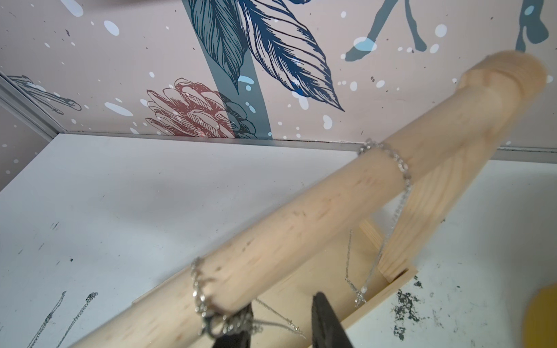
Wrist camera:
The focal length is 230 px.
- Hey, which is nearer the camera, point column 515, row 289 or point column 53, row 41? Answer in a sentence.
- When point column 515, row 289 and point column 53, row 41 are compared by distance to the camera, the closer is point column 515, row 289.
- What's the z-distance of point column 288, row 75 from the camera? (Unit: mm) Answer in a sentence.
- The distance between the camera and point column 288, row 75 comes out to 371 millimeters.
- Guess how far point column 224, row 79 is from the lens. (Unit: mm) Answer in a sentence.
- Point column 224, row 79 is at a depth of 406 millimeters.
